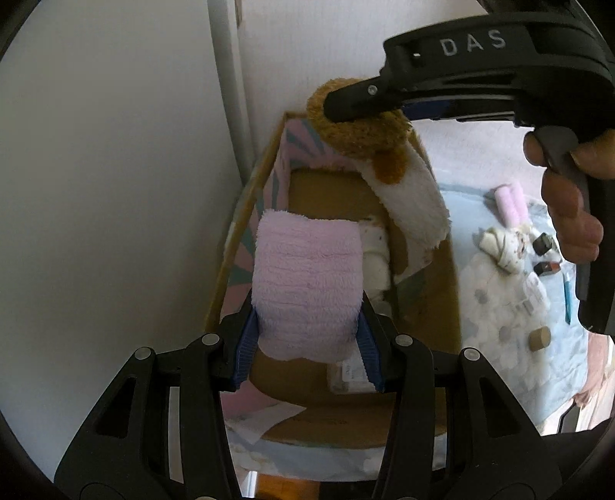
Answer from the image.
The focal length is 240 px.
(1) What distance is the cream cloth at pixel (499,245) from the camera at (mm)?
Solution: 268 mm.
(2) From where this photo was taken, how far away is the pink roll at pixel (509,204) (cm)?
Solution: It's about 29.2 cm away.
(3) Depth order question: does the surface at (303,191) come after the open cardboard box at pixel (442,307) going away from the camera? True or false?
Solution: True
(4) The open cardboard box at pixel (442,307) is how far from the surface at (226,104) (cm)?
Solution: My estimate is 28.7 cm.
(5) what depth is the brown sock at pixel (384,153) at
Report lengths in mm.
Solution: I'd estimate 115 mm.
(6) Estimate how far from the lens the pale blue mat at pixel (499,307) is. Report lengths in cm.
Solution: 23.3 cm, roughly.
